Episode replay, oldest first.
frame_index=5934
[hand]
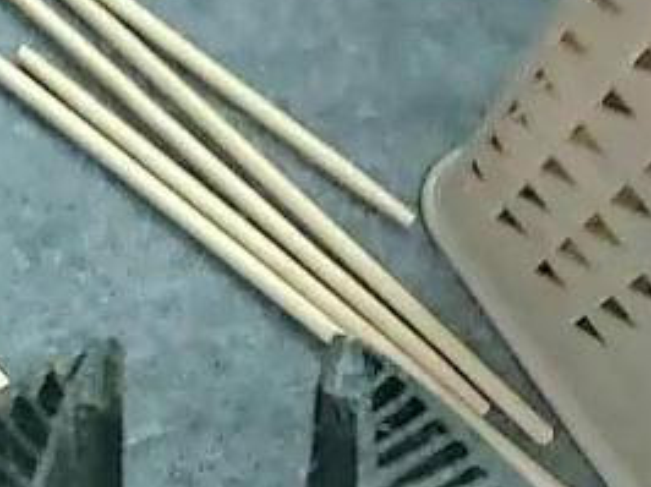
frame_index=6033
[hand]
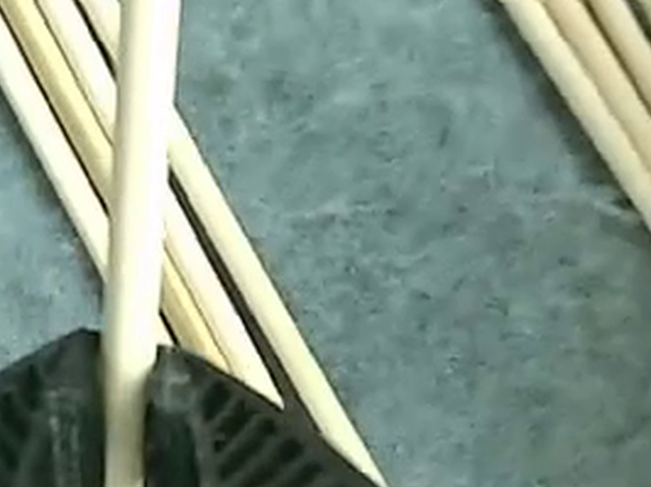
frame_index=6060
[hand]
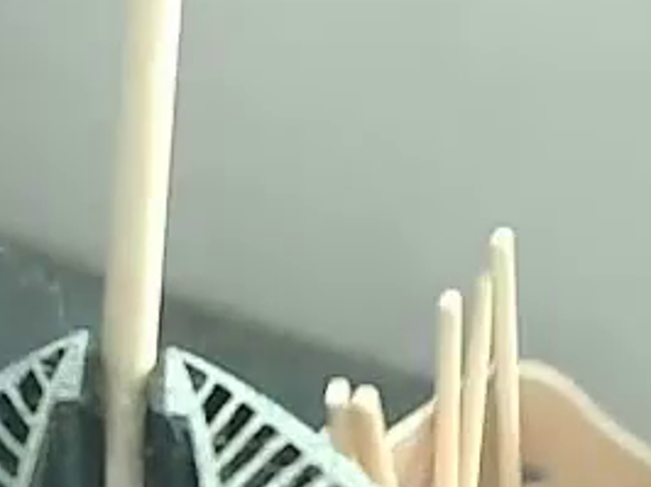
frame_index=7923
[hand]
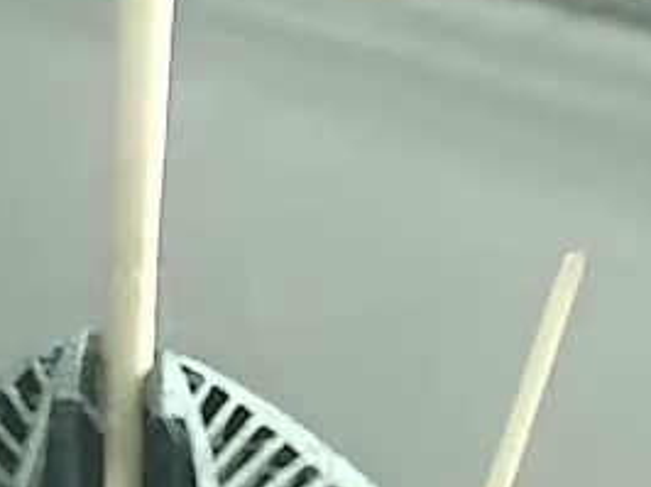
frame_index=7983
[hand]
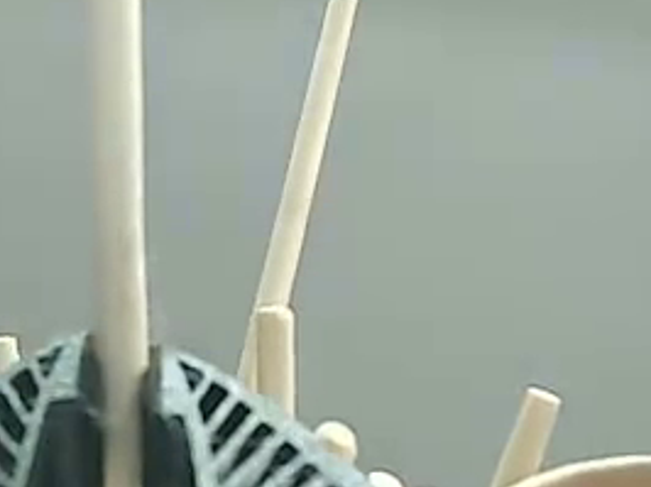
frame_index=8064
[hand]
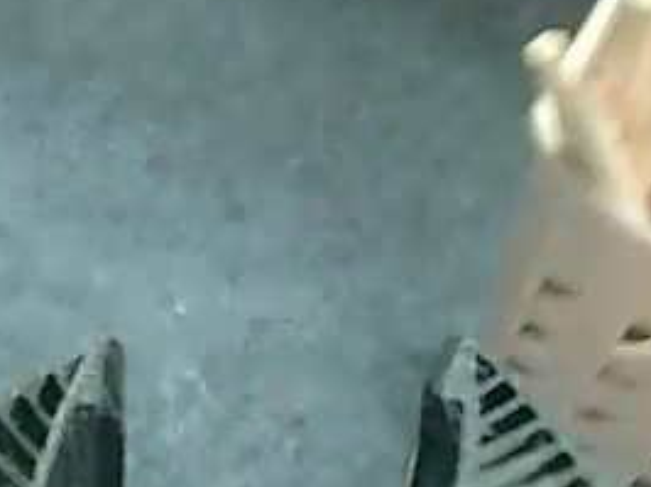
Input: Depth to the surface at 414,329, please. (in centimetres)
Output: ~33 cm
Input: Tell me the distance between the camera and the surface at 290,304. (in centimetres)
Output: ~33 cm
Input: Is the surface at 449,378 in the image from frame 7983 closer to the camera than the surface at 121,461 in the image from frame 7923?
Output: no
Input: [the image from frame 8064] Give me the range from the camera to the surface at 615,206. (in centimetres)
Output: ~20 cm
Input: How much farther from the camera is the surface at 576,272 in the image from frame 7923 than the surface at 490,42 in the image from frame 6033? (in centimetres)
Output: 21 cm
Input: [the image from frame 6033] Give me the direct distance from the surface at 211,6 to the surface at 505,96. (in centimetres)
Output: ~6 cm
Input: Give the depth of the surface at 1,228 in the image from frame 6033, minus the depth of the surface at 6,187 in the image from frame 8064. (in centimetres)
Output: -15 cm
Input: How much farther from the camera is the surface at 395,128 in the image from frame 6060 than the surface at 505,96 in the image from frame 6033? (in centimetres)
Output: 24 cm
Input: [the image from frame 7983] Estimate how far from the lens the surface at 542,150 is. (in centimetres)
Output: ~50 cm
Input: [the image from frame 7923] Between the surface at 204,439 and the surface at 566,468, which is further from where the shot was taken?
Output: the surface at 566,468
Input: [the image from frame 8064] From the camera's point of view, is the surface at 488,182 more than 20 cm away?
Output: yes
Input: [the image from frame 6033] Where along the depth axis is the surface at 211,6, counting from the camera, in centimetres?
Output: ~20 cm
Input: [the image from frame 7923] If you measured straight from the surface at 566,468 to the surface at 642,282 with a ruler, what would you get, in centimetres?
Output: ~8 cm
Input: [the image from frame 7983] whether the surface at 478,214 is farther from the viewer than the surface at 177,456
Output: yes
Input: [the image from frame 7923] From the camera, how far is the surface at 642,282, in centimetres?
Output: ~42 cm
